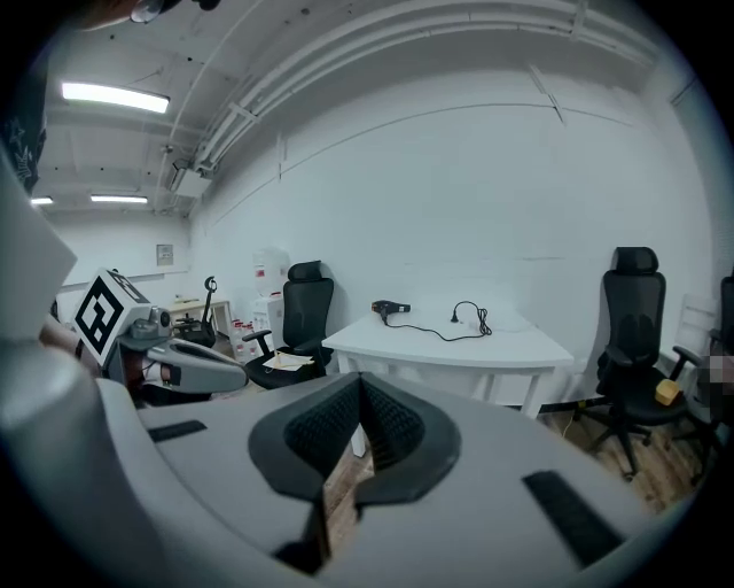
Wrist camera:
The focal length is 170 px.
The spot at (x=283, y=368) is at a depth of 1.04 m.
In the real scene, the spot at (x=340, y=302) and the spot at (x=283, y=368) are separated by 0.64 m, point to point.
Comparing the spot at (x=326, y=361) with the spot at (x=340, y=302), the object at greater depth is the spot at (x=340, y=302).
The range from the camera to the spot at (x=366, y=130) is 1.09 m.
Of the spot at (x=512, y=256) and the spot at (x=322, y=369), the one nearer the lens is the spot at (x=512, y=256).
The photo places the spot at (x=369, y=215) at a depth of 1.17 m.
